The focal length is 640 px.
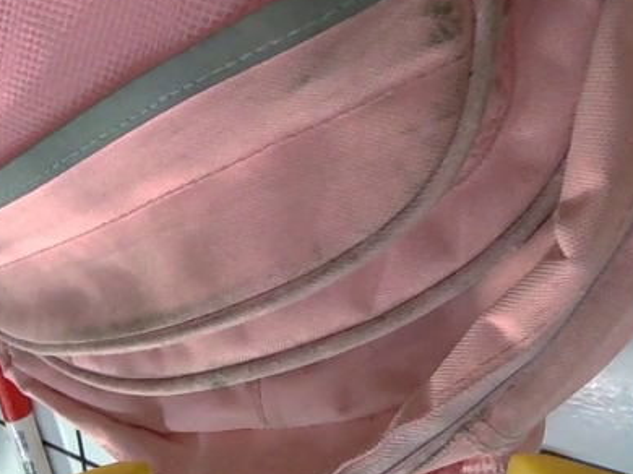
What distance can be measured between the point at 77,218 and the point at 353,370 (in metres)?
0.085

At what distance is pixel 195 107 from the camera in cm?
13.6

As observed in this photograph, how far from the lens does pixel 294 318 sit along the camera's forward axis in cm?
16.4

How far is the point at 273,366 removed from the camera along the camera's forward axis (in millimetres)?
176

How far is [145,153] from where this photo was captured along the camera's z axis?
0.481 ft

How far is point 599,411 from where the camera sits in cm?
20.6

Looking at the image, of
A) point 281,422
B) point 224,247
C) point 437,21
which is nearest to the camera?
point 437,21

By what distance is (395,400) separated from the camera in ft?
0.574

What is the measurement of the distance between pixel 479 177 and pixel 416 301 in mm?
34

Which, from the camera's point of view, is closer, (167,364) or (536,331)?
(536,331)

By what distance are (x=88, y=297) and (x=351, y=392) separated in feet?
0.267

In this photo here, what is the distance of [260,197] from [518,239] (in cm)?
6.0

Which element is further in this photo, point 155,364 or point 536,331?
point 155,364

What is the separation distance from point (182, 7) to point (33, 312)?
12.3cm

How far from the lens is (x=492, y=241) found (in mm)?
150

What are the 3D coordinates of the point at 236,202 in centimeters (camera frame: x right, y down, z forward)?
(-1.8, -0.8, 14.2)

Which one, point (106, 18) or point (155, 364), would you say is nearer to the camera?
point (106, 18)

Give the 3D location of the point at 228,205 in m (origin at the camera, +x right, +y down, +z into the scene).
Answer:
(-0.020, -0.007, 0.143)

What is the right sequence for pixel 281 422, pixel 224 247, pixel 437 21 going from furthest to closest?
pixel 281 422 → pixel 224 247 → pixel 437 21

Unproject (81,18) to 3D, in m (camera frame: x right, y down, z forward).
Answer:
(-0.052, -0.048, 0.143)

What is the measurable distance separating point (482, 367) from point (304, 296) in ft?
0.142

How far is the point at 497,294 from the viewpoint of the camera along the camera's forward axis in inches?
5.93

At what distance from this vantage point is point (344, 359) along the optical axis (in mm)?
176
